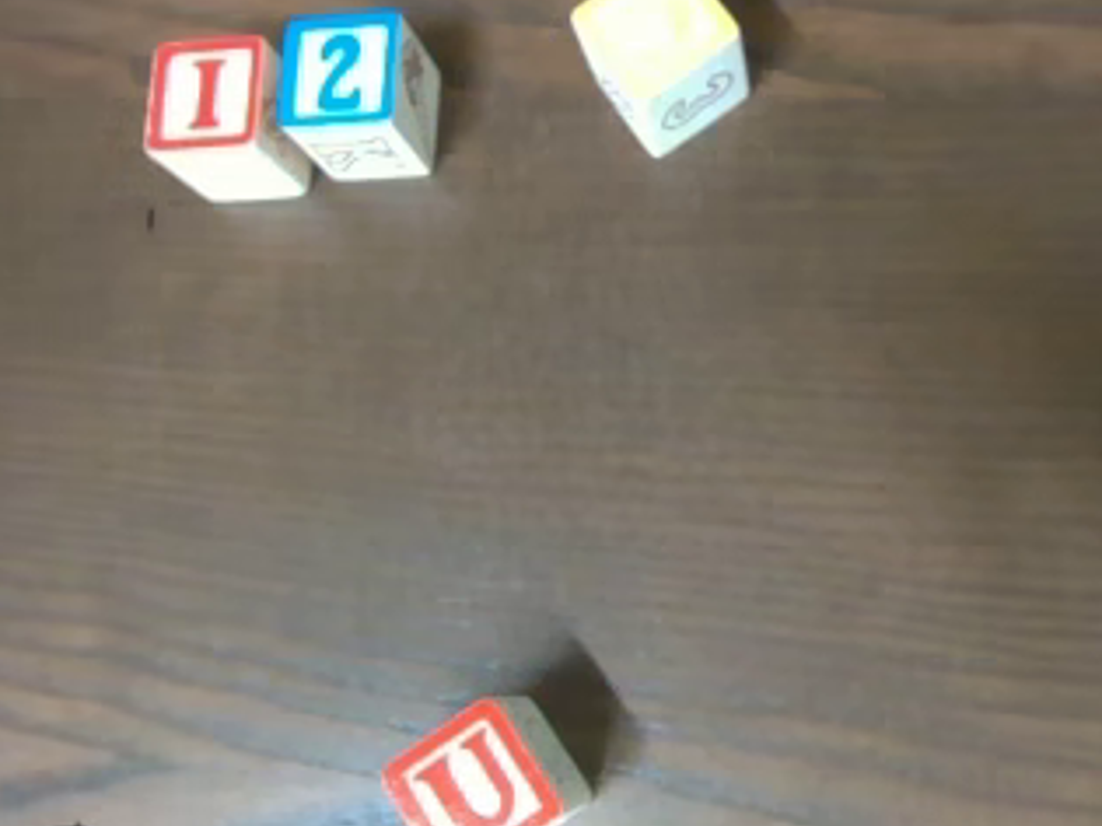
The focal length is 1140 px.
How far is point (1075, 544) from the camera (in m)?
0.256
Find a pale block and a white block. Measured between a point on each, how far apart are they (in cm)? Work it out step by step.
Pale block: at (215, 138), depth ≈ 27.5 cm
White block: at (362, 89), depth ≈ 27.0 cm
Offset across the image ≈ 3.8 cm
Depth offset = 27.5 − 27.0 = 0.5 cm
Straight-line distance = √(offset across the image² + depth offset²) = √(3.8² + 0.5²) = 3.8 cm
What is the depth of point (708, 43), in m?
0.258
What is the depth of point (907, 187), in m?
0.276
